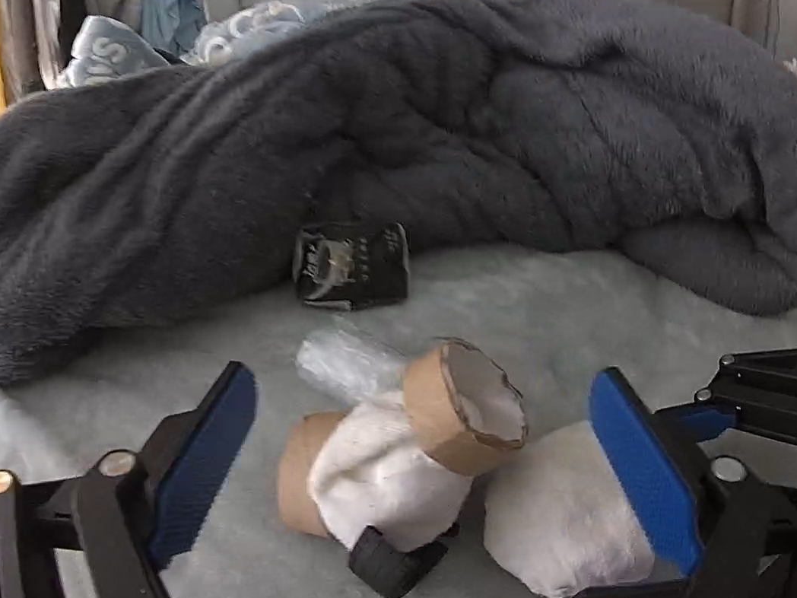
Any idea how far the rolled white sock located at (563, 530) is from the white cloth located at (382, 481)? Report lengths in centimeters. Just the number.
6.3
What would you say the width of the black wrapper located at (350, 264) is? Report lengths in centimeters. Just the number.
7.7
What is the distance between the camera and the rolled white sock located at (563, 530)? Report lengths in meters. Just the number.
0.129
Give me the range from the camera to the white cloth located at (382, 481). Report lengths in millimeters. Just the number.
132
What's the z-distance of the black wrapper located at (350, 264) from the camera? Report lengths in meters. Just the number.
0.296
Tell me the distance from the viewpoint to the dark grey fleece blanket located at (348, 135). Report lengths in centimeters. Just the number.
34.7
